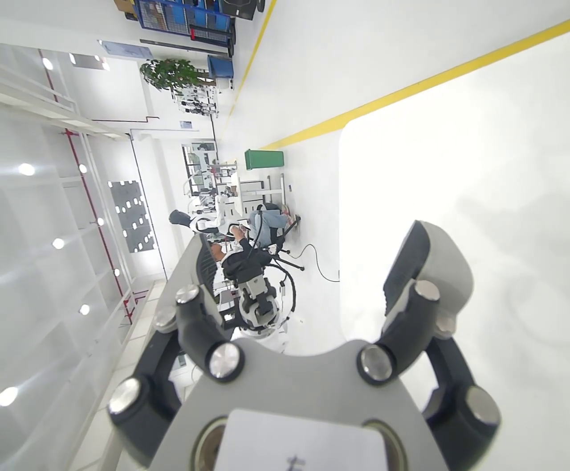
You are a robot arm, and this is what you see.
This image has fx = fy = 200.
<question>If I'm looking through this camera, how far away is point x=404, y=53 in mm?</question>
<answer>989 mm</answer>
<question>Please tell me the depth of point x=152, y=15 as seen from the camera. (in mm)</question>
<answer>3429 mm</answer>
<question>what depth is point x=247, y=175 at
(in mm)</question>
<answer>4487 mm</answer>
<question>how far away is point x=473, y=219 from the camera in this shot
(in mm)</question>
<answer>252 mm</answer>
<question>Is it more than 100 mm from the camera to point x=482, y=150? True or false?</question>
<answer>true</answer>
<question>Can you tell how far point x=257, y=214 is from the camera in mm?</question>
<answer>2313 mm</answer>
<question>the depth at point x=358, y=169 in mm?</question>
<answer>431 mm</answer>
